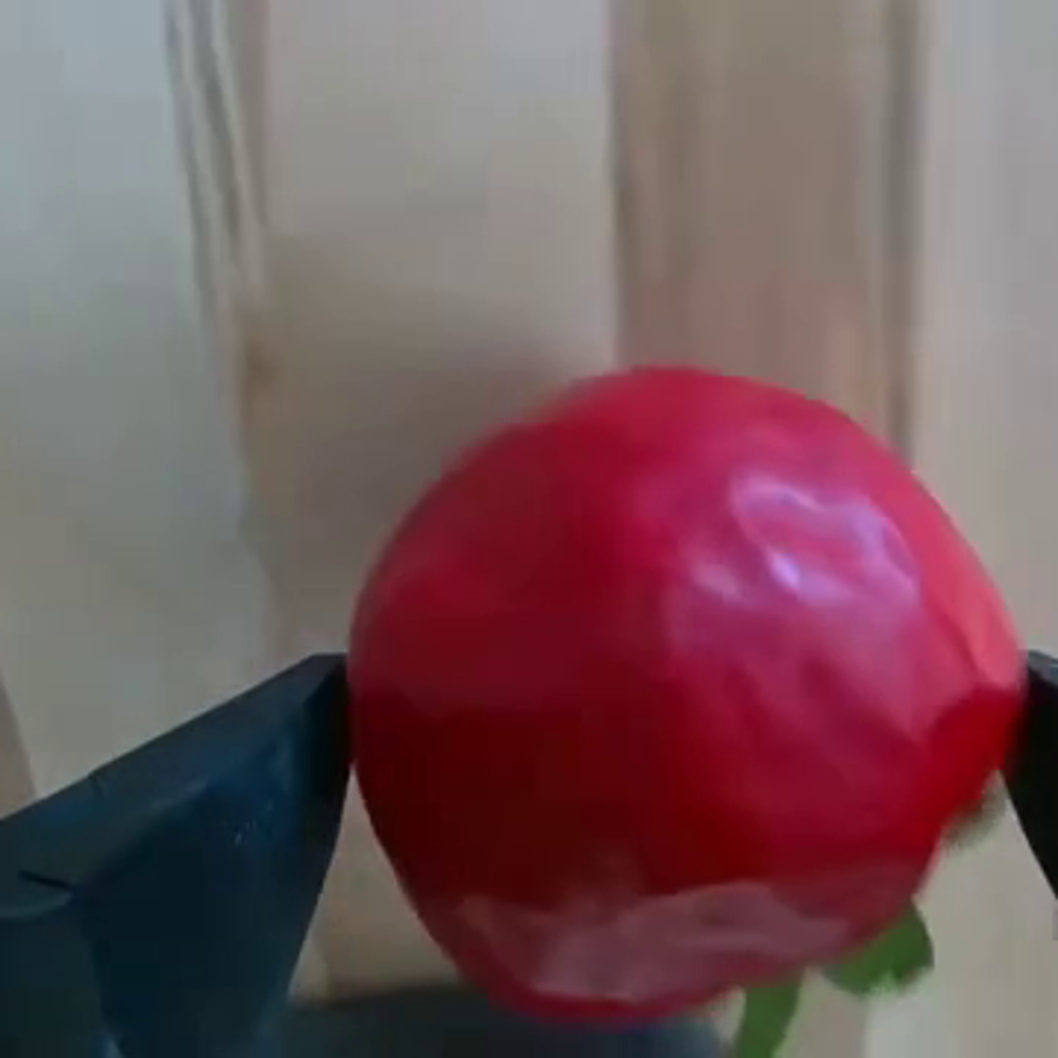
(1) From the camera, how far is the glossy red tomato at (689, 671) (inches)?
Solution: 3.2 inches.
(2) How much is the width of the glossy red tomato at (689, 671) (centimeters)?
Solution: 6.5 centimeters.
